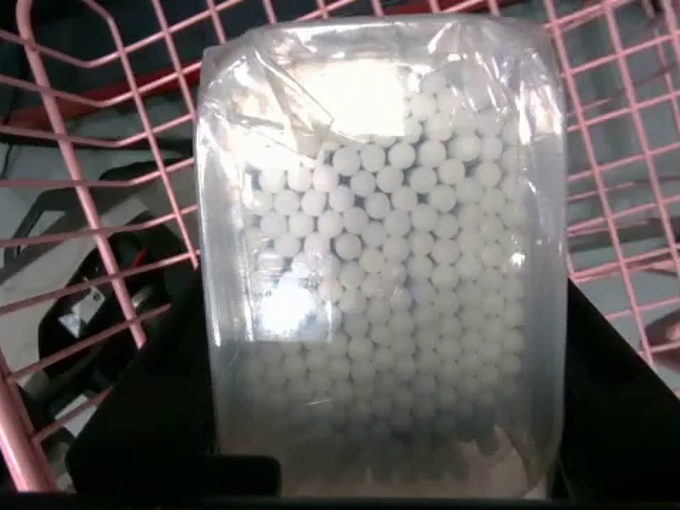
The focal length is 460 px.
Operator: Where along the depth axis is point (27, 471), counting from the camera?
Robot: around 13.6 cm
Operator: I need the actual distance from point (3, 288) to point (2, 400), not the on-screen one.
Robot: around 75.7 cm
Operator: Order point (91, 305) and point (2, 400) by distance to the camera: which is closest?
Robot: point (2, 400)
